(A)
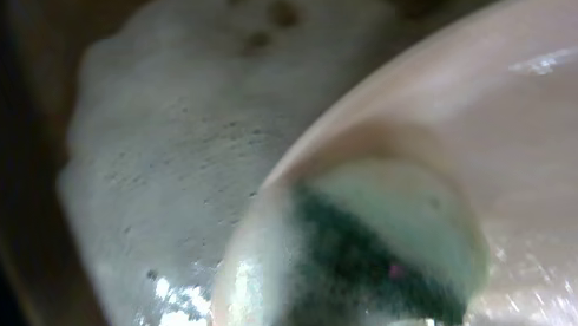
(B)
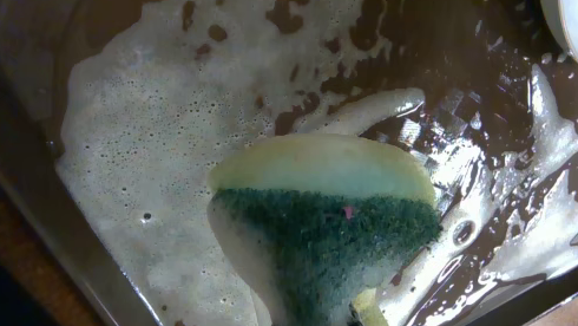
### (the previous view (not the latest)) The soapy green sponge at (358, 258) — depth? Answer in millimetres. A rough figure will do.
85

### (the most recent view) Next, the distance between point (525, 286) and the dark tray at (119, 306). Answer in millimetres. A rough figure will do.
265

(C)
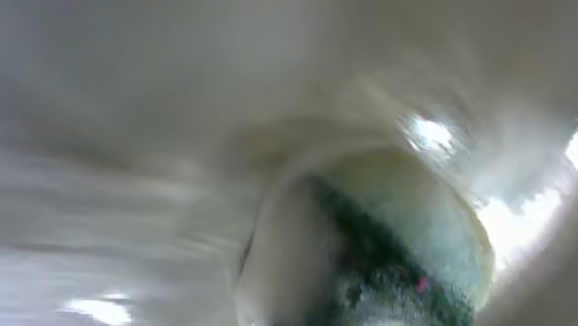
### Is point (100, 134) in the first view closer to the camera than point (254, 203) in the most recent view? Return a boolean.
False

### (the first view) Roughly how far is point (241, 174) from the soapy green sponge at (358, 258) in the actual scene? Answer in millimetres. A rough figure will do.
34

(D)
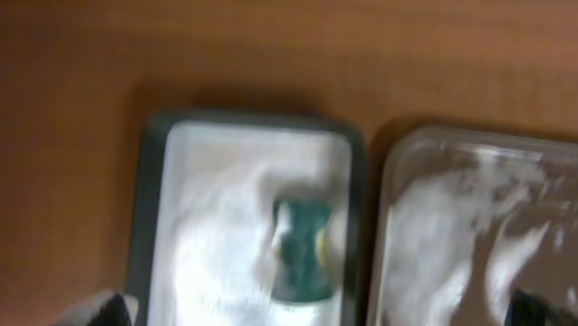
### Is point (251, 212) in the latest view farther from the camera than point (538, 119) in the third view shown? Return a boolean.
True

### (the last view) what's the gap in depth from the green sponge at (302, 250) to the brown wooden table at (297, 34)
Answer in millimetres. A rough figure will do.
52

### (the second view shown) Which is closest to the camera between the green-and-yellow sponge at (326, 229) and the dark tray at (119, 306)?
green-and-yellow sponge

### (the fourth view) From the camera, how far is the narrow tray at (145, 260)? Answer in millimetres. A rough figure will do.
347

